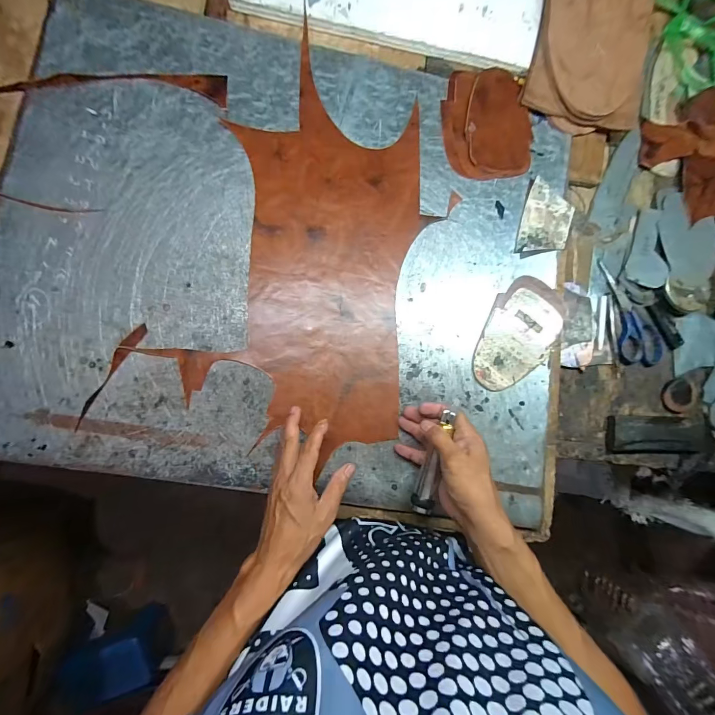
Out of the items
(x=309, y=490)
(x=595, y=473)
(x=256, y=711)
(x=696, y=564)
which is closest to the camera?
(x=256, y=711)

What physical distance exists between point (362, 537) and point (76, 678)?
58.11 inches

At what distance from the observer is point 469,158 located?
0.519 metres

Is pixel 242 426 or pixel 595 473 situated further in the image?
pixel 595 473

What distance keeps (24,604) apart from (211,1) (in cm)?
144.5

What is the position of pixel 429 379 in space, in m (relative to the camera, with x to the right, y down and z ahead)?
(0.100, 0.031, 0.488)

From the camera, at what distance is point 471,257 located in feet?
1.677

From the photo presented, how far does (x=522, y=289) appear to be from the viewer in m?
0.509

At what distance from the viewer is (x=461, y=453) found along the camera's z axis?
0.381m

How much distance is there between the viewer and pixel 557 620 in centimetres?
33.1

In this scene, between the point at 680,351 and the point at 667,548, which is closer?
the point at 680,351

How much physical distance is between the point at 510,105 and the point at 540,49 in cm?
8.9

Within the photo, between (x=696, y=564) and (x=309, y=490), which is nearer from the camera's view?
(x=309, y=490)

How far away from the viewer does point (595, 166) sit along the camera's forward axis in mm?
556

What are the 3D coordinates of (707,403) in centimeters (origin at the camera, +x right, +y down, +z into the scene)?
(57.6, 7.5, 57.9)

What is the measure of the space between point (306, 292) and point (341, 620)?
36.1 cm

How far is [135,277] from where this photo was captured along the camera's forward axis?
0.456 meters

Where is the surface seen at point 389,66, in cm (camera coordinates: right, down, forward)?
(4.7, -43.1, 52.2)

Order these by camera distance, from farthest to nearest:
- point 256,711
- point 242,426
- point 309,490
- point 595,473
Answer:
point 595,473 > point 242,426 > point 309,490 > point 256,711

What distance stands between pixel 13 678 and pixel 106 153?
1.338 meters

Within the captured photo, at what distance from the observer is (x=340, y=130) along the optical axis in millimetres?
500

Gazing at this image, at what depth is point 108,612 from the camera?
1.267m

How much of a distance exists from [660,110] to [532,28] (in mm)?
256
